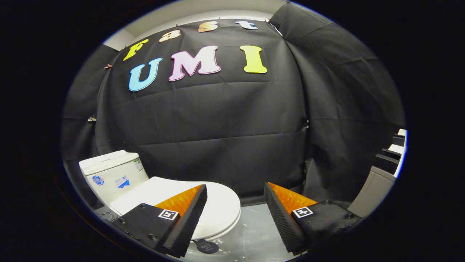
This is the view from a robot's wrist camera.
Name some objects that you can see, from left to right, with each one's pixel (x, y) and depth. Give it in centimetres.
- pink letter M: [205, 56]; 64.9 cm
- yellow letter I: [254, 64]; 69.5 cm

